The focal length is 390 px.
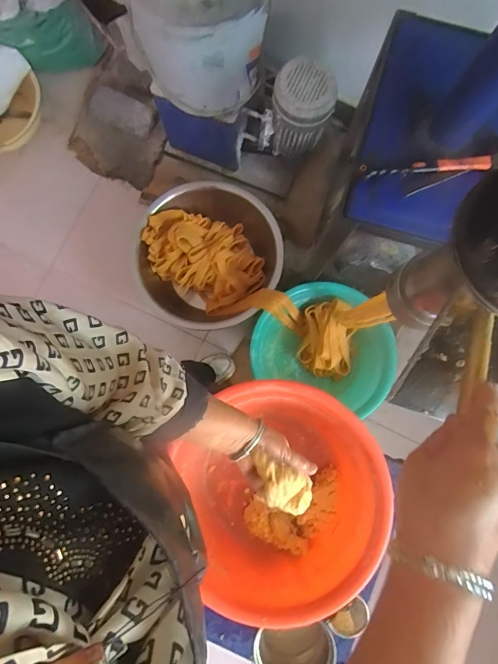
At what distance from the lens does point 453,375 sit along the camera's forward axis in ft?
1.221

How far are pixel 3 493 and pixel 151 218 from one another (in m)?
1.126

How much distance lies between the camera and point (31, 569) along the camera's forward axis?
181 mm

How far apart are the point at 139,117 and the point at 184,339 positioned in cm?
77.1

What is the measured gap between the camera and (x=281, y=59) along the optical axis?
3.843ft

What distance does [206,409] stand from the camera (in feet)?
1.546

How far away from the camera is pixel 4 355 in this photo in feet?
0.639

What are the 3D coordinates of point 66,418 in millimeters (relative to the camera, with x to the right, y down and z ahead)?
(-116, 55, 247)

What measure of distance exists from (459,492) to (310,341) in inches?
39.35

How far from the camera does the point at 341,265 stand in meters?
1.119

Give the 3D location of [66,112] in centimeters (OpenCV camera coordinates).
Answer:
(-65.9, -79.2, 140.9)

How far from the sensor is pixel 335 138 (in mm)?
1276

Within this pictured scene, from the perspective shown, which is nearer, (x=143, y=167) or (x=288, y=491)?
(x=288, y=491)

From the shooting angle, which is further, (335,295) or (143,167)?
(143,167)

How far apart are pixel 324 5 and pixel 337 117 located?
0.285 metres

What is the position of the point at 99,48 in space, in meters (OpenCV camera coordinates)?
(-0.489, -0.926, 1.274)

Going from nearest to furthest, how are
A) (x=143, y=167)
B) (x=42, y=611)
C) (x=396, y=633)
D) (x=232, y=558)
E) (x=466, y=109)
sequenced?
(x=42, y=611), (x=396, y=633), (x=466, y=109), (x=232, y=558), (x=143, y=167)

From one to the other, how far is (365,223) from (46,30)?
1160 mm

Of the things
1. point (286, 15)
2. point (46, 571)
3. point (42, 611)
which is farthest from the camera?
point (286, 15)

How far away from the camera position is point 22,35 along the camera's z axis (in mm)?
1097

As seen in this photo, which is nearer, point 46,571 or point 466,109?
point 46,571

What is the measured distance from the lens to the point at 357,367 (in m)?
1.226

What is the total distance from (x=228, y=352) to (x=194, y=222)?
1.436ft
